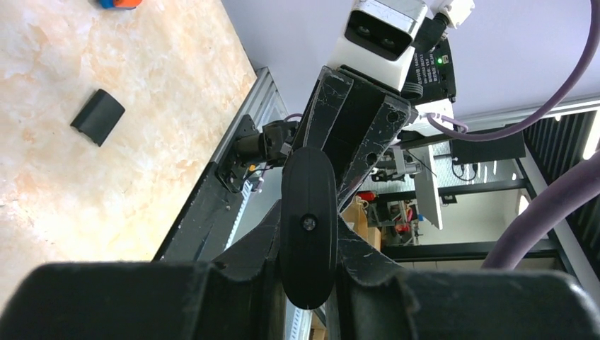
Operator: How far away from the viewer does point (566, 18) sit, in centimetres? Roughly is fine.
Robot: about 66 cm
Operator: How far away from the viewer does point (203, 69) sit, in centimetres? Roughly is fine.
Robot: about 59 cm
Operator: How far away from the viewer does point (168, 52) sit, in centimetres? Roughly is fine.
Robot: about 50 cm
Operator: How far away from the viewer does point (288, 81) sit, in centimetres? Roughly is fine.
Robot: about 88 cm
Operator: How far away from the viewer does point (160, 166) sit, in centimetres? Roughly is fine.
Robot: about 46 cm
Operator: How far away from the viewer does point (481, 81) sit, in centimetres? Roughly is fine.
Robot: about 79 cm
